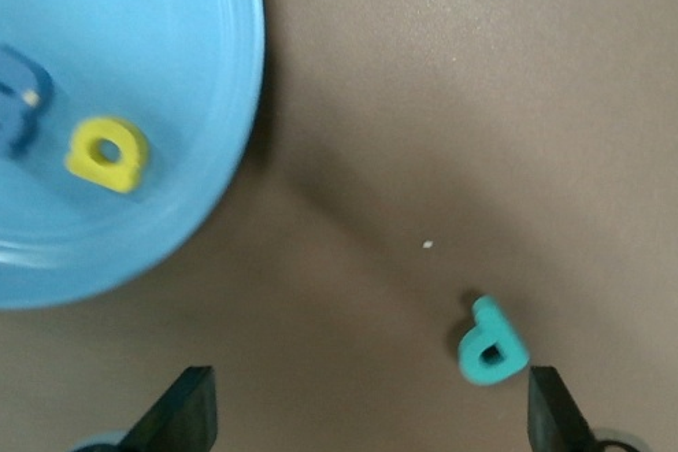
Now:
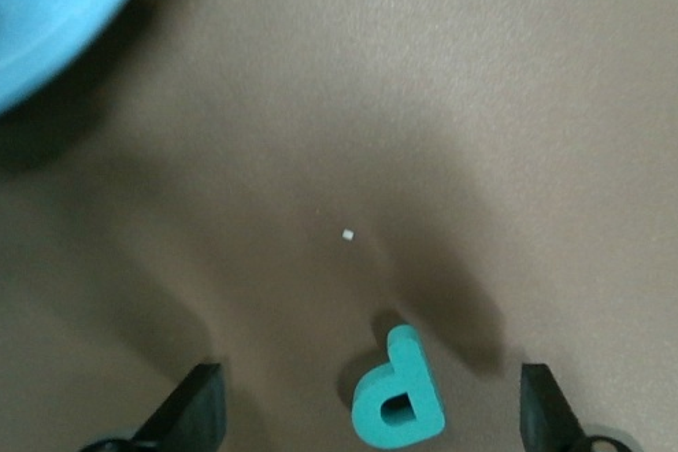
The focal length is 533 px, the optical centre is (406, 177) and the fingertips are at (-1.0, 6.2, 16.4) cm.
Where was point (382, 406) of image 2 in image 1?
[480, 357]
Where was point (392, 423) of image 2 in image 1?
[490, 366]
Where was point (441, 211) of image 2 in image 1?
[494, 211]
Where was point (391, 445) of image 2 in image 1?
[492, 381]
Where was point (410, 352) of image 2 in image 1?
[491, 315]
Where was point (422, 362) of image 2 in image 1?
[502, 320]
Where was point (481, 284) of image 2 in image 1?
[542, 254]
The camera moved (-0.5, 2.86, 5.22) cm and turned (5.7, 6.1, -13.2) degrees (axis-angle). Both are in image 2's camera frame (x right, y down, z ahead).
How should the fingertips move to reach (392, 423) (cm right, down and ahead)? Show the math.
In image 1: (490, 366)
Lens distortion: small
Corrected for the turn = (490, 366) rotated by (-5.7, -6.1, 13.2) degrees = (382, 435)
Parallax in y = 435 - 423 = 12 px
Pixels from centre = 435 - 177 = 258 px
Depth = (focal length × move down - pixels from centre × move ahead) / parallax = (533 × 2.86 - 258 × 5.22) / 12 = (1524.38 - 1346.76) / 12 = 177.62 / 12 = 14.8 cm
Right of the camera = (x - centre x) × depth / focal length = (392 - 406) × 14.8 / 533 = -0.4 cm
Down from the camera = (y - centre y) × depth / focal length = (423 - 177) × 14.8 / 533 = 6.8 cm
Offset = (right, down, depth) - fingertips = (-0.4, 6.8, 14.8) - (-1.0, 6.2, 16.4) = (0.6, 0.6, -1.6) cm
Would closing now pinch that exact spot? yes
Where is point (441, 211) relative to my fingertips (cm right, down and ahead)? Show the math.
In image 1: (494, 211)
Lens distortion: small
Corrected for the turn = (494, 211) rotated by (-5.7, -6.1, 13.2) degrees = (422, 277)
Parallax in y = 277 - 211 = 66 px
Pixels from centre = 277 - 177 = 100 px
Depth = (focal length × move down - pixels from centre × move ahead) / parallax = (533 × 2.86 - 100 × 5.22) / 66 = (1524.38 - 522) / 66 = 1002.38 / 66 = 15.2 cm
Right of the camera = (x - centre x) × depth / focal length = (441 - 406) × 15.2 / 533 = 1.0 cm
Down from the camera = (y - centre y) × depth / focal length = (211 - 177) × 15.2 / 533 = 1.0 cm
Offset = (right, down, depth) - fingertips = (1.0, 1.0, 15.2) - (-1.0, 6.2, 16.4) = (2.0, -5.2, -1.2) cm
Would closing now pinch that exact spot? no
